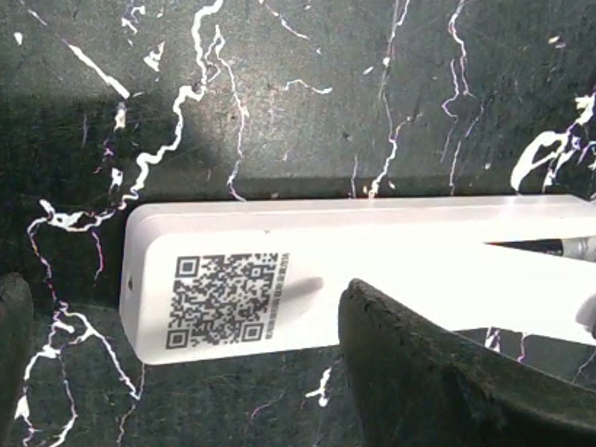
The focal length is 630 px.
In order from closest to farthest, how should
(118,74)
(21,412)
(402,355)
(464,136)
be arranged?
(402,355), (118,74), (21,412), (464,136)

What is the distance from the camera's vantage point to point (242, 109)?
153 millimetres

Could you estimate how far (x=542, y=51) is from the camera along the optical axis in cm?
18.8

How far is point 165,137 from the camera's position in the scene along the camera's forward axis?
14.6 cm

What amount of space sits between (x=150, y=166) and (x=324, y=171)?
0.048 metres

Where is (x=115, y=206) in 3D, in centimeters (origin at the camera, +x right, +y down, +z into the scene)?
(-4.4, -0.4, 14.8)

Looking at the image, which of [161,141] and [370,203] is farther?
[370,203]

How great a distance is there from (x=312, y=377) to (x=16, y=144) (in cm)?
12.0

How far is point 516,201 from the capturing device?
0.654ft

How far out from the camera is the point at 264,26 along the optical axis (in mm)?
146

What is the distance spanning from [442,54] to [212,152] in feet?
0.220

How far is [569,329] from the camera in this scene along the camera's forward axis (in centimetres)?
19.5

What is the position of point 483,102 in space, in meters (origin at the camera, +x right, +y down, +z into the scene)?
(0.051, -0.034, 0.187)

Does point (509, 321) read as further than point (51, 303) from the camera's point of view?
Yes

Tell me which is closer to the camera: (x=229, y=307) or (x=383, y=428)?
(x=383, y=428)

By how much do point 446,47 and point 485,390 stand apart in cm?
11.0

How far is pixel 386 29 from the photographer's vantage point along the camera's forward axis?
162 mm

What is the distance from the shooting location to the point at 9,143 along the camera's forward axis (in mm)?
130

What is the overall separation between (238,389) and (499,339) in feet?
0.334

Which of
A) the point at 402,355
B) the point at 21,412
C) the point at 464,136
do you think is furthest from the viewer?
the point at 464,136

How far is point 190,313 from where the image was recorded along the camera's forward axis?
146 mm

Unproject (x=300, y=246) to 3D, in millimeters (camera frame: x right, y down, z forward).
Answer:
(0, 5, 152)

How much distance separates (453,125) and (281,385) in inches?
3.68
